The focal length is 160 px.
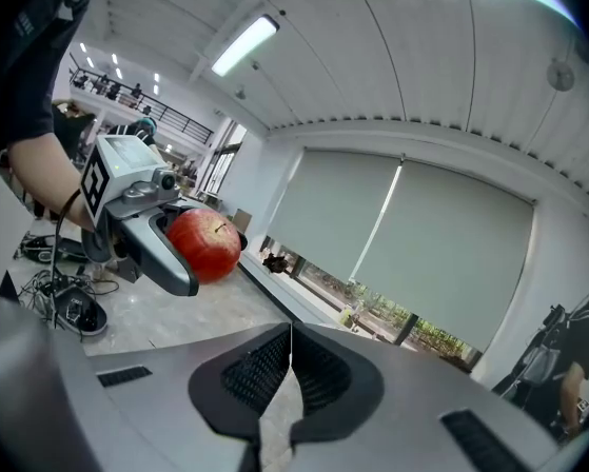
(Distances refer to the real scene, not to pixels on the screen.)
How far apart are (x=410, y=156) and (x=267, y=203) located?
2.470 m

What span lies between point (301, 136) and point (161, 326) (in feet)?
11.697

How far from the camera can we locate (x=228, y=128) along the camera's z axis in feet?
22.206

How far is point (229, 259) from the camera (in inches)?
5.59

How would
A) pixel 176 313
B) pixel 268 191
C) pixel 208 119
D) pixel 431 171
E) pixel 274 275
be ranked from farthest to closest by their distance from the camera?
pixel 208 119 > pixel 268 191 > pixel 274 275 > pixel 431 171 > pixel 176 313

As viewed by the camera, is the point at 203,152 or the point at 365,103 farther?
the point at 203,152

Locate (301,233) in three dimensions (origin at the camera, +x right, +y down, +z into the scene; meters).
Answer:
(0.122, -0.044, 2.628)

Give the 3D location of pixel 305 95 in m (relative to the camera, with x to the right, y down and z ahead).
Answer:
(0.174, -2.215, 2.060)

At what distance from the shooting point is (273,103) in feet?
8.271

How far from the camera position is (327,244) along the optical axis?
2307 mm

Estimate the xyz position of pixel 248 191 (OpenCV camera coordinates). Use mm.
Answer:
(-1069, -1044, 3552)

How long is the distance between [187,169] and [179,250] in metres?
9.183

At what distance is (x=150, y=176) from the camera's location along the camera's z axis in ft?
0.438

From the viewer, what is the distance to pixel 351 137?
88.30 inches

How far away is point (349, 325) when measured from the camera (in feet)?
5.533

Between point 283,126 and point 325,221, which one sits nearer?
point 325,221

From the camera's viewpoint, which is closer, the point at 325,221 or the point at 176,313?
the point at 176,313

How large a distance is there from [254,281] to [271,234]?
95.3 cm

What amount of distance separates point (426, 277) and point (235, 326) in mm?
2196

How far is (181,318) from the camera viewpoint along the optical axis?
1257 mm

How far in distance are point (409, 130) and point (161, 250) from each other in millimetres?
2540

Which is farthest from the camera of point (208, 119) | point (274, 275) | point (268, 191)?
point (208, 119)

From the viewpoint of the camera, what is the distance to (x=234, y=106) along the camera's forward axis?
280.2 cm
